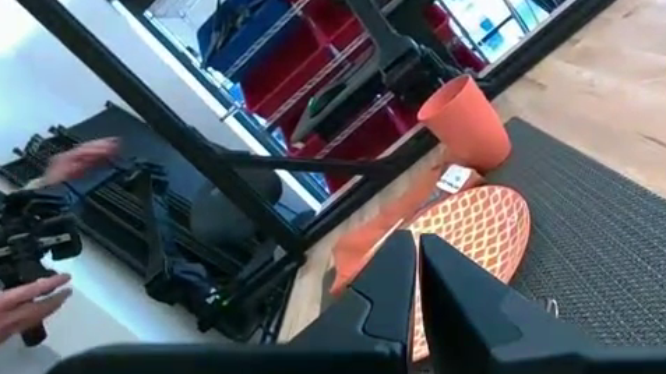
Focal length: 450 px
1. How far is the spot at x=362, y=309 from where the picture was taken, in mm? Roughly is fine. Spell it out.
sixty-seven millimetres
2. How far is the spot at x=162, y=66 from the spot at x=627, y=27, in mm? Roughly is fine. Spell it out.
two thousand one hundred six millimetres
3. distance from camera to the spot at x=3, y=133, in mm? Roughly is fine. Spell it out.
one thousand nine hundred forty-eight millimetres
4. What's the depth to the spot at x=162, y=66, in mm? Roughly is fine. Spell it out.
two thousand two hundred thirty-four millimetres
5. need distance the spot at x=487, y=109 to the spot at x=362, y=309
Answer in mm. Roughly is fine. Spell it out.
four hundred seventy-four millimetres
